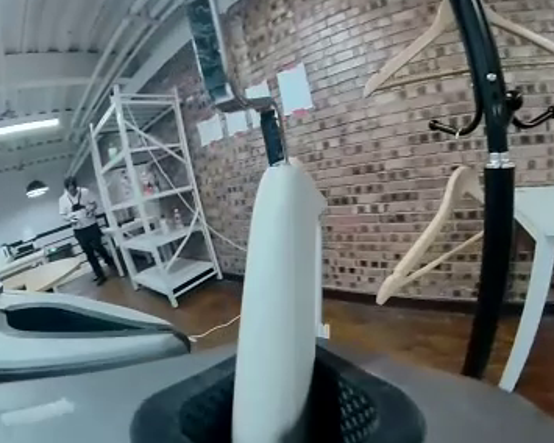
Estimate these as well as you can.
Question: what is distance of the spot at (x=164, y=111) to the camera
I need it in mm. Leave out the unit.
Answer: 2194

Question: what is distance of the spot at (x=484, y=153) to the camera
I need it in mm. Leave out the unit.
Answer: 920

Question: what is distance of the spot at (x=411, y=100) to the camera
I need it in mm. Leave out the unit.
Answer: 1058

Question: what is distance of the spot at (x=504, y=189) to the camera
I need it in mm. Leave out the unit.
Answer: 270

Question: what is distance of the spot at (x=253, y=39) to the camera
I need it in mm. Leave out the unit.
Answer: 1470

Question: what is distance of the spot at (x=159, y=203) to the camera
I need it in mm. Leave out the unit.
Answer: 2870

